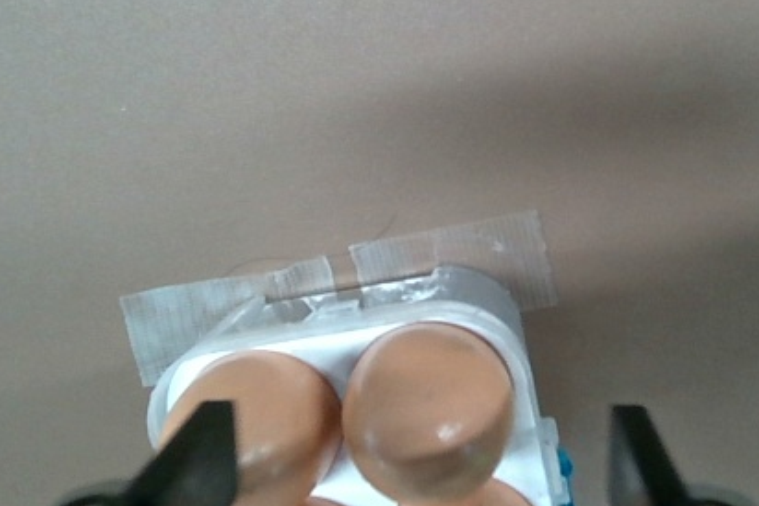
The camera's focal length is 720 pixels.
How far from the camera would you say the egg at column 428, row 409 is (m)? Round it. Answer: 0.17 m from the camera.
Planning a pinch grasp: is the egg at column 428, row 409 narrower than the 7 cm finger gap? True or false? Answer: True
